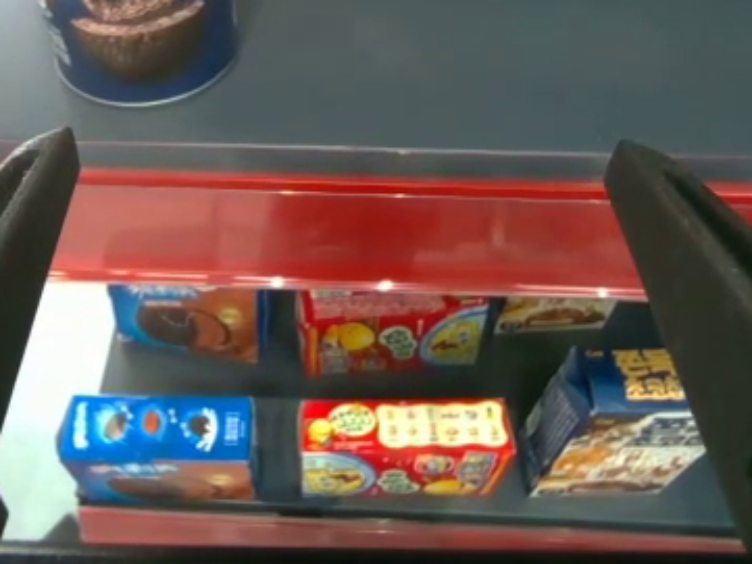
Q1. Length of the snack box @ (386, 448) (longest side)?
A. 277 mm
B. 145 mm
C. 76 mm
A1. B. 145 mm

